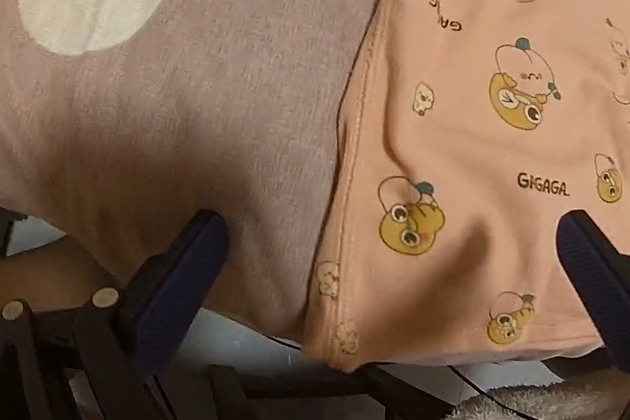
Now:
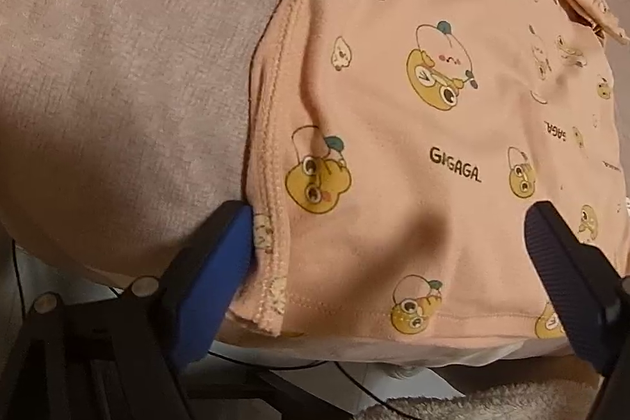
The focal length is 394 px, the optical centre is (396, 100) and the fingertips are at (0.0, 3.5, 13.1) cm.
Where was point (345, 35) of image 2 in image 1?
[425, 78]
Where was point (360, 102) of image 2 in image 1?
[446, 142]
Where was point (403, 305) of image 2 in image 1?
[498, 319]
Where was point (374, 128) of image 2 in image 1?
[461, 165]
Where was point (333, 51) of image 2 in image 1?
[415, 97]
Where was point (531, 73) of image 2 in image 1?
[612, 72]
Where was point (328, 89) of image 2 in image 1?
[413, 137]
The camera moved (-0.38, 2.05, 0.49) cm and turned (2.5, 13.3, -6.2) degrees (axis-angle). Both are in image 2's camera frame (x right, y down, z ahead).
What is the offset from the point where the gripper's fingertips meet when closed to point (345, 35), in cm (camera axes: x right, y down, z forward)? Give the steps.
Match in image 1: (425, 78)
Lens distortion: small
With the camera's turn undone = (425, 78) rotated by (-2.5, -13.3, 6.2) degrees = (334, 93)
Disparity in y = 93 - 35 = 58 px
Pixels from centre = 93 - 100 = -7 px
Depth = (focal length × move down - pixels from centre × move ahead) / disparity = (394 × 2.05 - (-7) × 0.49) / 58 = (807.7 - (-3.43)) / 58 = 811.13 / 58 = 14.0 cm
Right of the camera = (x - centre x) × depth / focal length = (345 - 396) × 14.0 / 394 = -1.8 cm
Down from the camera = (y - centre y) × depth / focal length = (35 - 100) × 14.0 / 394 = -2.3 cm
Offset = (right, down, depth) - fingertips = (-1.8, -2.3, 14.0) - (0.0, 3.5, 13.1) = (-1.8, -5.8, 0.9) cm
Is that point where the fingertips would close? no
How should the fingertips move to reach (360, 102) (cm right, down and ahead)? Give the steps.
Match in image 1: (446, 142)
Lens distortion: small
With the camera's turn undone = (446, 142) rotated by (-2.5, -13.3, 6.2) degrees = (348, 160)
Disparity in y = 160 - 102 = 58 px
Pixels from centre = 160 - 100 = 60 px
Depth = (focal length × move down - pixels from centre × move ahead) / disparity = (394 × 2.05 - 60 × 0.49) / 58 = (807.7 - 29.4) / 58 = 778.3 / 58 = 13.4 cm
Right of the camera = (x - centre x) × depth / focal length = (360 - 396) × 13.4 / 394 = -1.2 cm
Down from the camera = (y - centre y) × depth / focal length = (102 - 100) × 13.4 / 394 = 0.1 cm
Offset = (right, down, depth) - fingertips = (-1.2, 0.1, 13.4) - (0.0, 3.5, 13.1) = (-1.2, -3.4, 0.3) cm
Is that point where the fingertips would close? no
